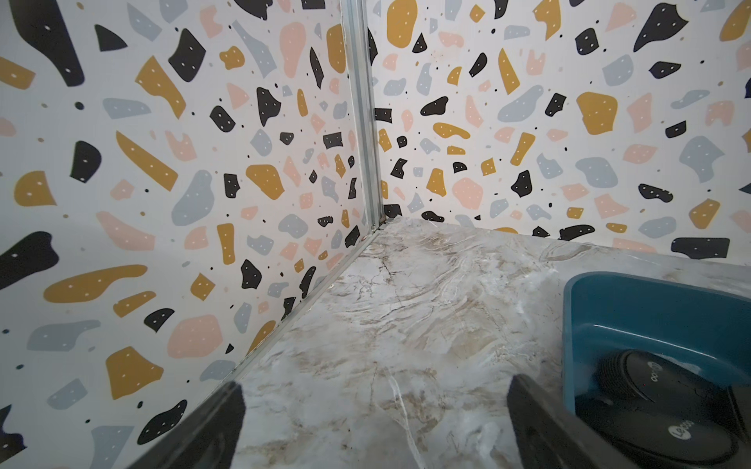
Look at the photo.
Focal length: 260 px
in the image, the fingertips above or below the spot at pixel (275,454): above
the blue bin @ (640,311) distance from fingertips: 317 mm
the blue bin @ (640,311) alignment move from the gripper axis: 269 mm right, 86 mm down
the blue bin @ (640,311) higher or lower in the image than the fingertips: higher
